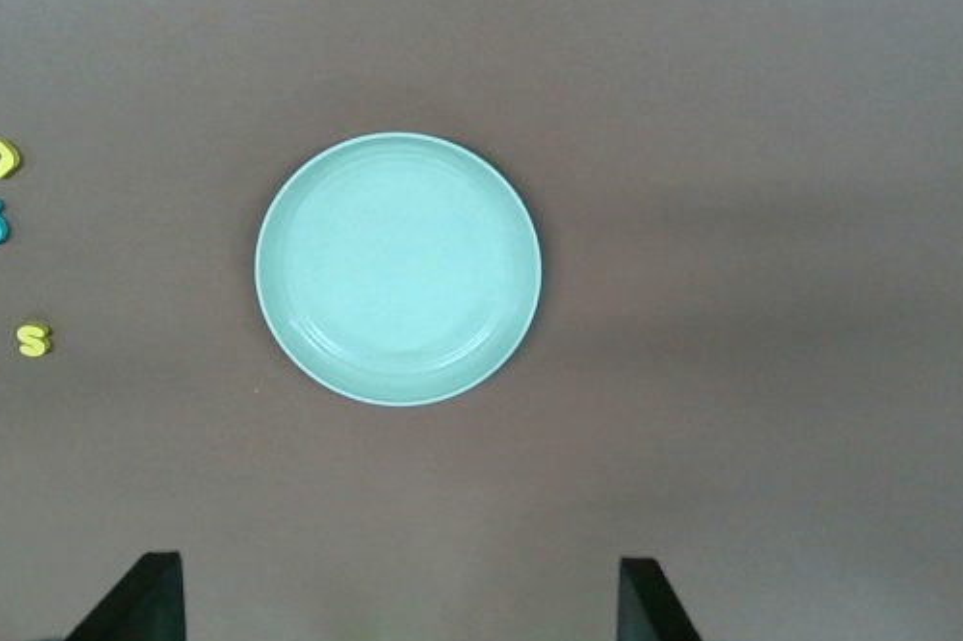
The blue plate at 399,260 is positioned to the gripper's left.
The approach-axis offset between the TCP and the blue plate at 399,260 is 38 centimetres.
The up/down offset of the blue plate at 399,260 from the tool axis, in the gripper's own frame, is 5 centimetres up.
